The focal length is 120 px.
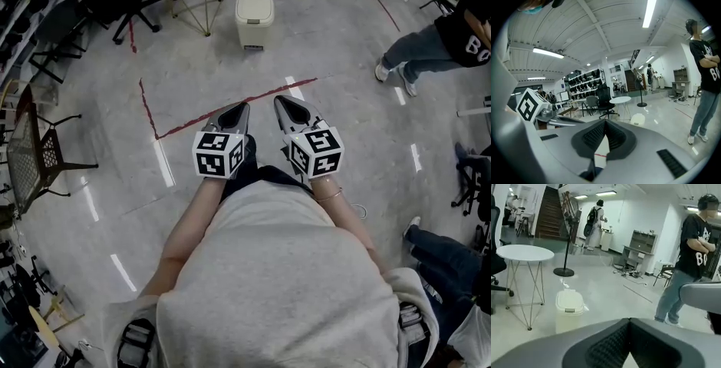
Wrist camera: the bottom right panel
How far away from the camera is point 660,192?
2.880 m

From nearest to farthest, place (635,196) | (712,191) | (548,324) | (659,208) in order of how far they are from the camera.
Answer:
1. (548,324)
2. (712,191)
3. (659,208)
4. (635,196)

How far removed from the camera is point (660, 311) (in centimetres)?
133.0

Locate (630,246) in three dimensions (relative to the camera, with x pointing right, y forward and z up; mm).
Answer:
(806, 3776, 993)

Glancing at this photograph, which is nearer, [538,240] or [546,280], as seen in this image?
[546,280]

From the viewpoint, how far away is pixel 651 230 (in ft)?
10.589

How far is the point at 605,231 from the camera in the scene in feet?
14.654

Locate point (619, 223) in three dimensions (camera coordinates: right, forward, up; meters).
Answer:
(0.475, 4.184, 2.025)

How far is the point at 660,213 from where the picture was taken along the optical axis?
2.963 metres

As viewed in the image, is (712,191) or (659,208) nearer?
(712,191)

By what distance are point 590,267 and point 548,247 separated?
1203mm

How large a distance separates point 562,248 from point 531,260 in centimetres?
256.9

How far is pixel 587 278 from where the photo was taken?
240.8 cm

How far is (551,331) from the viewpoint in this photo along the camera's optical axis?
41.93 inches

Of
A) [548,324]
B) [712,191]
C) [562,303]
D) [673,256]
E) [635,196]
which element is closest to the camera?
[562,303]

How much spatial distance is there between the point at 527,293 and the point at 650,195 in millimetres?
4161

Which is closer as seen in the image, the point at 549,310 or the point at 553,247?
the point at 549,310

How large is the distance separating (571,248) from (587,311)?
239.5 centimetres

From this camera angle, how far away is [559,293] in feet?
3.171

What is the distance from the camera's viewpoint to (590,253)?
339.1 cm

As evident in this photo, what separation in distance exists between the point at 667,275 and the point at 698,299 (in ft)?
8.627

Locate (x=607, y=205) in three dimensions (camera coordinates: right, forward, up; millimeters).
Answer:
(-43, 4682, 3130)

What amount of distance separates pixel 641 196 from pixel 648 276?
9.145ft
